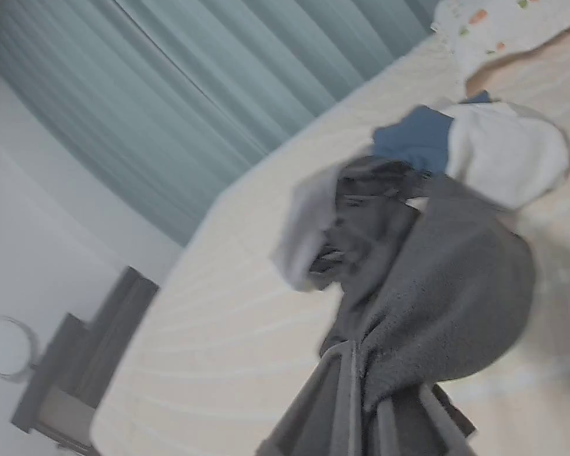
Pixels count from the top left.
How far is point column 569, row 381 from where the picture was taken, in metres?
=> 0.153 metres
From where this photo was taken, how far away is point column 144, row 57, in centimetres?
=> 167.6 centimetres
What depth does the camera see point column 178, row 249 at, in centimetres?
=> 310.3 centimetres
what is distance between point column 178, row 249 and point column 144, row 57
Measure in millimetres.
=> 1901 millimetres
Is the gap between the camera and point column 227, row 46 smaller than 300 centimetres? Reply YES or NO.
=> YES
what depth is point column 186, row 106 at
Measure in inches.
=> 73.1 inches
